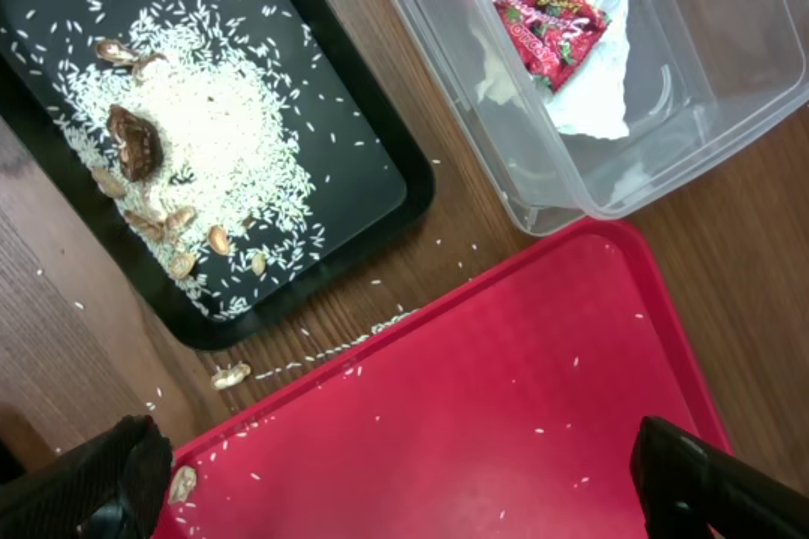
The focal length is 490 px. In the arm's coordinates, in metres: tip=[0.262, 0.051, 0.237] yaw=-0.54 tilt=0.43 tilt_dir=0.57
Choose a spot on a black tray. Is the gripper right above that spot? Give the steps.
Black tray: pixel (205, 334)
Where the gripper would land: (326, 291)
Gap right in the picture ≈ -0.080 m
Gap up in the picture ≈ -0.027 m
Picture right, in the arm's axes = (cos(yaw), sin(yaw)) = (cos(-0.54), sin(-0.54)) = (0.858, -0.514)
Picture up, in the arm's axes = (-sin(yaw), cos(yaw)) = (0.514, 0.858)
Move = gap right × picture right + gap up × picture up = -0.080 × (0.858, -0.514) + (-0.027) × (0.514, 0.858) = (-0.083, 0.018) m
Target = tip + move = (0.262, 0.051) + (-0.083, 0.018) = (0.179, 0.069) m
Length of the move = √((-0.083)² + 0.018²) = 0.085 m
Lined up (within 0.02 m)? 0.085 ≥ 0.02, so no
